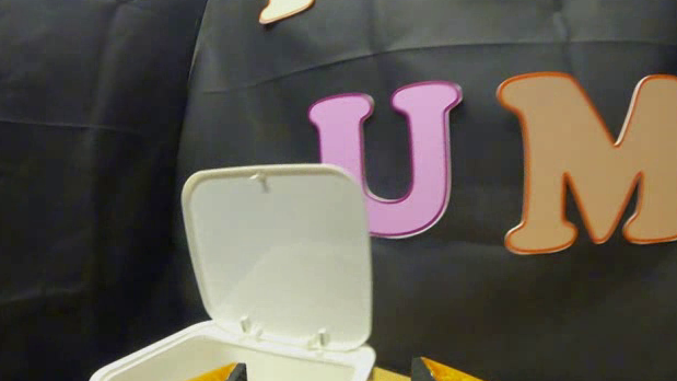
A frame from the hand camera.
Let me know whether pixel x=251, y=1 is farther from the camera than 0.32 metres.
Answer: yes
